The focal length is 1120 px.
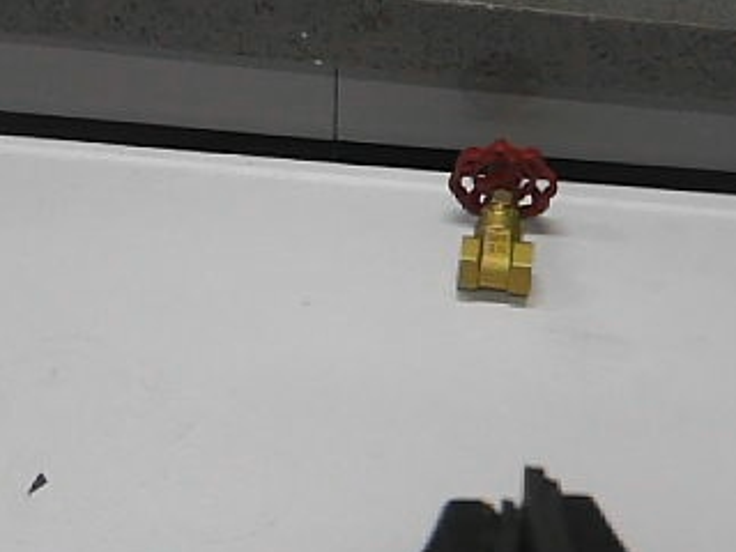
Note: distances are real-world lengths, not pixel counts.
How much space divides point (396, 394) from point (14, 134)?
277 mm

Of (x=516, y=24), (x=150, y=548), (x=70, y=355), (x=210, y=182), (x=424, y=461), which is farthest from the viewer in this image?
(x=210, y=182)

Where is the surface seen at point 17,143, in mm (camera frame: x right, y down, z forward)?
(-177, -67, 611)

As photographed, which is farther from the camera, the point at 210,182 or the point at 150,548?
the point at 210,182

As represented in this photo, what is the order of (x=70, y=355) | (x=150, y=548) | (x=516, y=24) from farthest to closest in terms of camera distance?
(x=516, y=24) → (x=70, y=355) → (x=150, y=548)

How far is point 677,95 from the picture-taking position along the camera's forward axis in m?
0.560

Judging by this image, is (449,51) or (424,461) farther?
(449,51)

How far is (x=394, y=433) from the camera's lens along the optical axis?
449 millimetres

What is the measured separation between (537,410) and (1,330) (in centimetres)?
22.6

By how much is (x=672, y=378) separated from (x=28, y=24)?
13.79 inches

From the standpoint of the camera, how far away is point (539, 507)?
4.58 inches

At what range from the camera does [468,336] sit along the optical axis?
49.7 cm

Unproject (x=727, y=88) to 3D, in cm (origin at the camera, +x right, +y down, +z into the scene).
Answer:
(18.1, -9.5, 55.4)

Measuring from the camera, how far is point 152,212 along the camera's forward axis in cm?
56.6

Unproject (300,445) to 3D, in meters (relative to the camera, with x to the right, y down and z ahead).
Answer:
(-0.026, 0.066, 0.444)

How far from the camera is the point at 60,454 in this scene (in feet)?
1.443

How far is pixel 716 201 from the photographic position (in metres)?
0.585

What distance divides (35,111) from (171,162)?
3.00 inches

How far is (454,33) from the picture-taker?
553mm

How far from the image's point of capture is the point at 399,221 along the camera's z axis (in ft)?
1.852

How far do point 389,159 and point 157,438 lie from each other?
0.734ft

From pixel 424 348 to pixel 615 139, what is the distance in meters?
0.176
